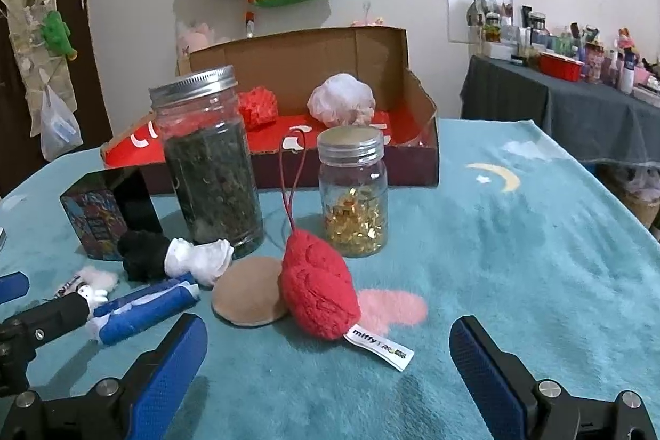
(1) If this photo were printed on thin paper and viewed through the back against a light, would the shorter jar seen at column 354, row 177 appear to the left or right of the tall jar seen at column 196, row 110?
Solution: left
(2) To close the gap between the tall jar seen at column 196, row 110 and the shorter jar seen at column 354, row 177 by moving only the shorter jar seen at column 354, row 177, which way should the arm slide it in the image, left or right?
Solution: left
